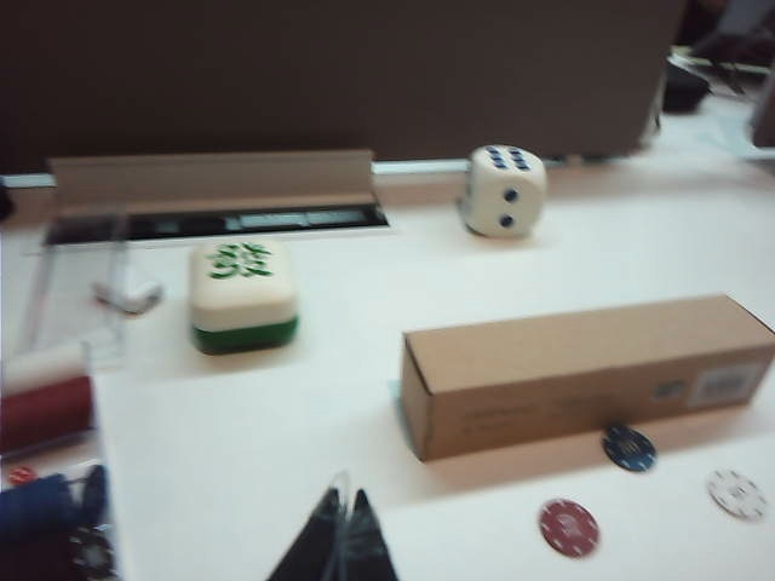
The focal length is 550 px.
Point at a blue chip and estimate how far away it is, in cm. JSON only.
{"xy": [631, 450], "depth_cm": 41.3}
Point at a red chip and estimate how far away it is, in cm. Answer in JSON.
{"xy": [569, 527], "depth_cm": 36.0}
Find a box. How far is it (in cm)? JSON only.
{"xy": [506, 381], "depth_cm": 37.1}
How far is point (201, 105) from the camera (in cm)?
64.5
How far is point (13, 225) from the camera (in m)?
0.603
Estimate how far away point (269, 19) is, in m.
0.605
